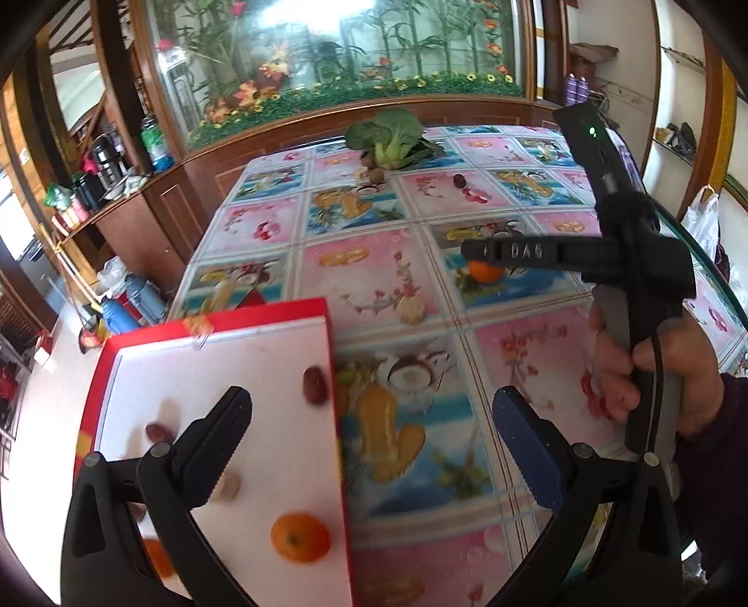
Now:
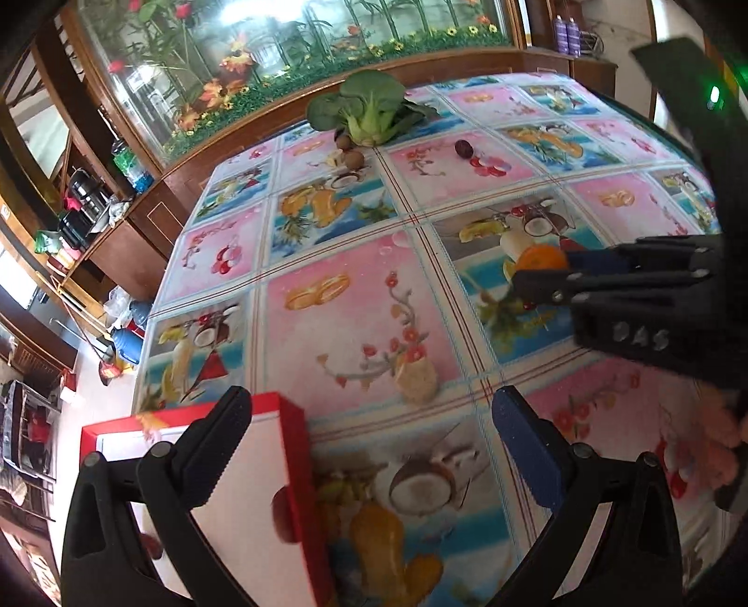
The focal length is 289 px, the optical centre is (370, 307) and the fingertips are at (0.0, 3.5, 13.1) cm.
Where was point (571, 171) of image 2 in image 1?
[537, 205]
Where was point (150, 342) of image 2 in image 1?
[190, 279]
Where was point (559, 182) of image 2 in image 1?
[525, 212]
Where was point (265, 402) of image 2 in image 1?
[314, 303]
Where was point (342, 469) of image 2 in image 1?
[355, 361]
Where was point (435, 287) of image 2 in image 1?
[426, 263]
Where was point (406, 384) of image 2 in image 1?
[402, 313]
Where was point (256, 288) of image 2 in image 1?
[294, 251]
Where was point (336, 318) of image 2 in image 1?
[356, 274]
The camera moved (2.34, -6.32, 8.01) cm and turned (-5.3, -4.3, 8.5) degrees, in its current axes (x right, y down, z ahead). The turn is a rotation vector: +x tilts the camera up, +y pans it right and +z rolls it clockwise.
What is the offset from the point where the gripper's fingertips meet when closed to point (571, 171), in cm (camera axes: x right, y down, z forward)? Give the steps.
Match in image 1: (537, 205)
Lens distortion: too large to triangulate
Depth ≈ 20.6 cm
Right of the camera ≈ 19.5 cm
Down from the camera ≈ -13.3 cm
Offset = (right, down, depth) - fingertips = (19.5, -13.3, 20.6) - (0.0, 3.5, 13.1) = (19.5, -16.8, 7.5) cm
Is that point where the fingertips would close? no
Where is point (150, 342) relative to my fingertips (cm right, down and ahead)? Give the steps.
Match in image 1: (190, 279)
Lens distortion: too large to triangulate
Depth ≈ 22.2 cm
Right of the camera ≈ -21.8 cm
Down from the camera ≈ 3.4 cm
Offset = (right, down, depth) - fingertips = (-21.8, 3.4, 22.2) - (0.0, 3.5, 13.1) = (-21.8, -0.1, 9.1) cm
Is that point where the fingertips would close? no
